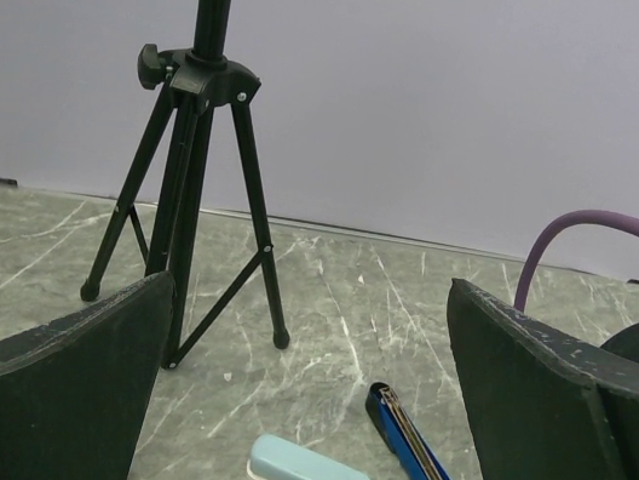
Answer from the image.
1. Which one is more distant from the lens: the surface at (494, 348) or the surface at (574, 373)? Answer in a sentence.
Between the surface at (494, 348) and the surface at (574, 373), the object deeper in the scene is the surface at (494, 348).
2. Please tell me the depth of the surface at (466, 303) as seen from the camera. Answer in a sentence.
Looking through the camera, the surface at (466, 303) is about 13 cm away.
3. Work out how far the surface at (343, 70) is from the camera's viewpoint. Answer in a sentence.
Looking through the camera, the surface at (343, 70) is about 62 cm away.
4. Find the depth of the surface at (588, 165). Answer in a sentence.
Measured from the camera, the surface at (588, 165) is 74 cm away.
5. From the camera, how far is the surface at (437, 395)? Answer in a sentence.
The camera is separated from the surface at (437, 395) by 54 cm.
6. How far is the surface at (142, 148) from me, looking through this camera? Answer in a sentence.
From where the picture was taken, the surface at (142, 148) is about 36 cm away.
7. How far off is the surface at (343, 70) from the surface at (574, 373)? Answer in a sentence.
distance from the surface at (574, 373) to the surface at (343, 70) is roughly 60 cm
